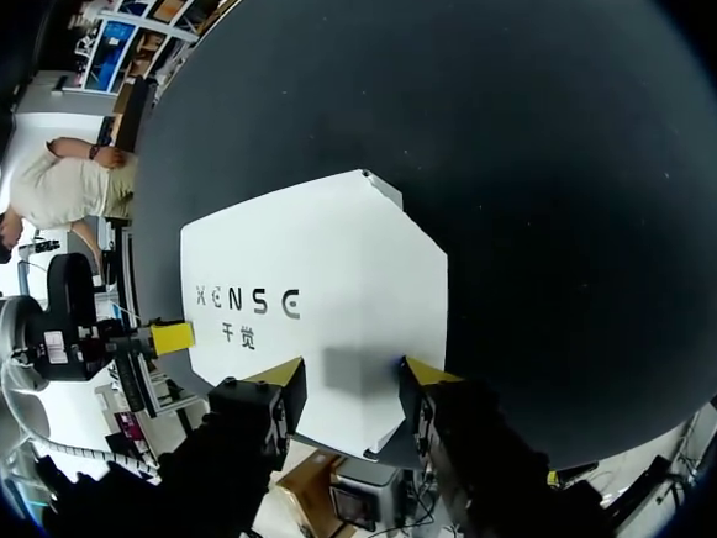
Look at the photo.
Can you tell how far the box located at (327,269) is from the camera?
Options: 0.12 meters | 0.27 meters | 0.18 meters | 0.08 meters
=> 0.12 meters
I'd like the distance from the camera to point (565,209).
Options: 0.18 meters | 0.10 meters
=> 0.10 meters
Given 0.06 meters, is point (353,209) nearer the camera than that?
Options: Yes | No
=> No
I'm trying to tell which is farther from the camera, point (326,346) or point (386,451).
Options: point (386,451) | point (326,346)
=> point (386,451)
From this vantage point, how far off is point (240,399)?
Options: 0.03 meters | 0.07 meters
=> 0.07 meters
